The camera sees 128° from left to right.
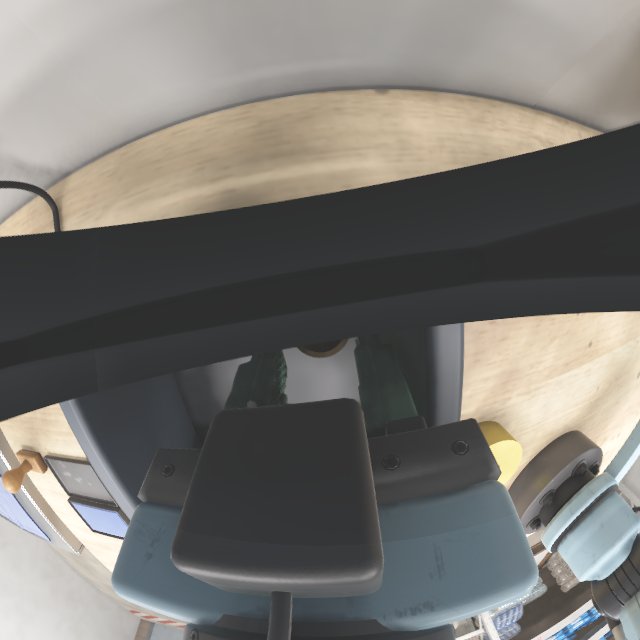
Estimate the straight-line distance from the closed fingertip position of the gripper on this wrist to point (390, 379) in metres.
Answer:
0.063

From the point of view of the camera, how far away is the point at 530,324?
212 millimetres

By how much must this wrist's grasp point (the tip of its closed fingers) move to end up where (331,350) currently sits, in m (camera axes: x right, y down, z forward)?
(0.007, 0.002, -0.008)

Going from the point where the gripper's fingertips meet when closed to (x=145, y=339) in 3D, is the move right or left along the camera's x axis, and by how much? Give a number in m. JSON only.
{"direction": "left", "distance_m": 0.047}

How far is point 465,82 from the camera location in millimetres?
145

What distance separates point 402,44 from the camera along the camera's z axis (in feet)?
0.349

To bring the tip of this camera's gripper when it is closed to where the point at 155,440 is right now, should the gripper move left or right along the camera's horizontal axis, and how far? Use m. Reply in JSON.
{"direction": "left", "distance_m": 0.097}

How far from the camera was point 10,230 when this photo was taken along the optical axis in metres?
0.161

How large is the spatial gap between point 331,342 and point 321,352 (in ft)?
0.040

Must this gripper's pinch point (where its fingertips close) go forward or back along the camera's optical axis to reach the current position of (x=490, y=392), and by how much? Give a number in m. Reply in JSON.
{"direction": "forward", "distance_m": 0.069}

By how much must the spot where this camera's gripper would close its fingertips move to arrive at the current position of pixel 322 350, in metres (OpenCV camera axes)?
(0.002, 0.003, -0.005)

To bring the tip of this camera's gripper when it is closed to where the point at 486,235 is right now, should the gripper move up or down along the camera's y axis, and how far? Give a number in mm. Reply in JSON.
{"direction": "up", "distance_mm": 30}

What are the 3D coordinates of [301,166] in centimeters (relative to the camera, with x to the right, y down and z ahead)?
(-1.2, -10.3, 17.4)

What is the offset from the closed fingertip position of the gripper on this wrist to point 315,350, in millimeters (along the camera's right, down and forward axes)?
(-2, 3, -6)

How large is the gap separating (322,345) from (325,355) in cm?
1.1

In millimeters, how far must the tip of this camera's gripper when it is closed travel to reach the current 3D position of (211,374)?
83

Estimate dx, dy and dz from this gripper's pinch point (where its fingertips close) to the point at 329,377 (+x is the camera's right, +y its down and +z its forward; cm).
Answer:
(0.7, 2.5, 3.3)

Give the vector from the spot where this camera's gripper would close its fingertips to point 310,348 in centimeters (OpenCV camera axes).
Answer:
(-0.4, 0.2, -0.5)

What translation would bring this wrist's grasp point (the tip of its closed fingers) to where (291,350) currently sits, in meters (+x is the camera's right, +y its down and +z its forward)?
(-0.018, 0.006, 0.027)

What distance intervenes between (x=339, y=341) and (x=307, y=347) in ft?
0.056
